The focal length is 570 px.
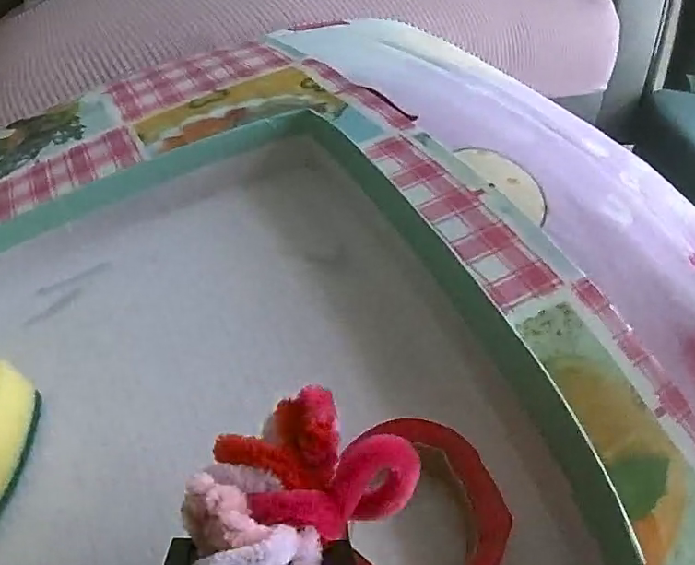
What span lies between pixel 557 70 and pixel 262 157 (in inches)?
21.50

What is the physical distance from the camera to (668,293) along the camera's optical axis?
22.0cm

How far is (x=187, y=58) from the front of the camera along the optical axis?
1.313 ft

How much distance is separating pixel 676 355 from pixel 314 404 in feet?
0.519

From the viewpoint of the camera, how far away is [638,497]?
16.0 cm

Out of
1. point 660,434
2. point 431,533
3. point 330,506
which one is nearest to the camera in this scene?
point 330,506

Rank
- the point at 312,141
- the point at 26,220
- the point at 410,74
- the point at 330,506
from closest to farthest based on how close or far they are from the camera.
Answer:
the point at 330,506
the point at 26,220
the point at 312,141
the point at 410,74

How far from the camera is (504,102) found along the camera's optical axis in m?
0.324

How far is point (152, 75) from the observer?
0.385m

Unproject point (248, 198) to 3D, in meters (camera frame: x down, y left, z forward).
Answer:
(-0.039, 0.044, 0.258)

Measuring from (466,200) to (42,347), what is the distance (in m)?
0.193

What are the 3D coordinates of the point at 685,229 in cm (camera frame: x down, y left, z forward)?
(-3.7, -17.8, 26.1)

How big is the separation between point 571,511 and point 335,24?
1.381 feet

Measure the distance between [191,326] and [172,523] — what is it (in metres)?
0.078

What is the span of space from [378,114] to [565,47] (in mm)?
469

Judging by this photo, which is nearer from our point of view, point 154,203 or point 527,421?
point 527,421

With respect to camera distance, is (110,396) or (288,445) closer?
(288,445)

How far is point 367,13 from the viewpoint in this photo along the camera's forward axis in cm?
51.5

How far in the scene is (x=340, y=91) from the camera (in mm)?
333

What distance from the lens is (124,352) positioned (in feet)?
0.660

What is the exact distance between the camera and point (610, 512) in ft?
0.428

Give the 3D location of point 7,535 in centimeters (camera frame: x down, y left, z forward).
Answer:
(8.1, 11.3, 15.1)

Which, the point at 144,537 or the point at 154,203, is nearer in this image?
the point at 144,537
